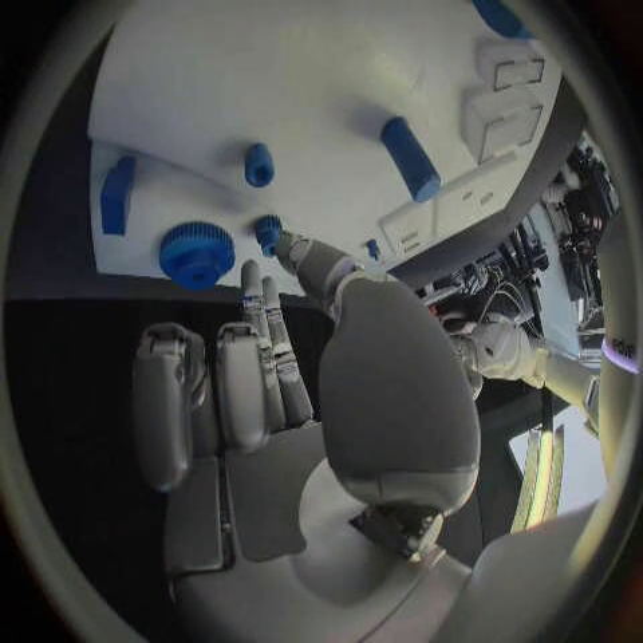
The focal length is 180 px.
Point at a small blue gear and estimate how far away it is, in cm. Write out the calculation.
Pixel: (268, 232)
Opposite edges: (257, 241), (281, 229)
Apparent size = sqrt((281 - 257)^2 + (241 - 229)^2) = 27 px
Real size: about 1.9 cm
Depth = focal length * real size / apparent size = 180 * 1.9 / 27 = 12.7 cm
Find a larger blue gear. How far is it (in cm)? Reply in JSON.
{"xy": [196, 253], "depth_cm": 10.9}
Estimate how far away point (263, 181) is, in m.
0.07
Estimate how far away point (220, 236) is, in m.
0.12
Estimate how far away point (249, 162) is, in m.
0.06
